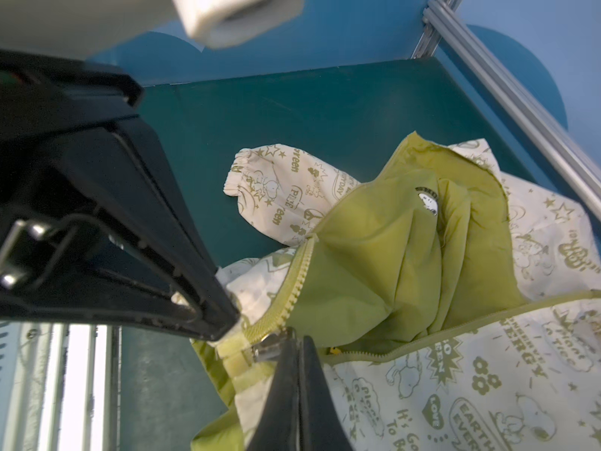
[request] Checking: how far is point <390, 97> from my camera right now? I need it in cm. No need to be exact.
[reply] 53
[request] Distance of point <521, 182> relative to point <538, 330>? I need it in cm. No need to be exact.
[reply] 22
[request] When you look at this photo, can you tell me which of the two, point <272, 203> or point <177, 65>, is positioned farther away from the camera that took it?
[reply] point <177, 65>
